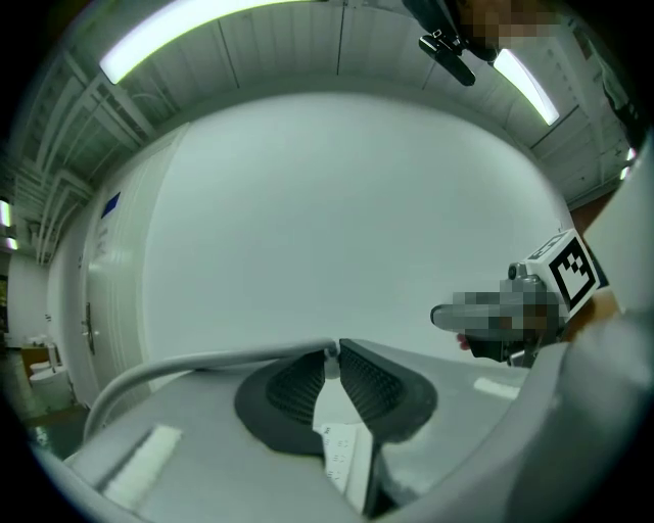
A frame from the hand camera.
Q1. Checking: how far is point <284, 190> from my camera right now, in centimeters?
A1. 42.6 cm

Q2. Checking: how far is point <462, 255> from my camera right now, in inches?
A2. 16.0 in

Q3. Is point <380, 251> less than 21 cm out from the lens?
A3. Nope

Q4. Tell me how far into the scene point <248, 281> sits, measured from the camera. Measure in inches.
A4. 14.6 in

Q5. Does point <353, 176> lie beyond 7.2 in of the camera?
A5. Yep

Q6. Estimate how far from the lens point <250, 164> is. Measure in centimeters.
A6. 44.4 cm

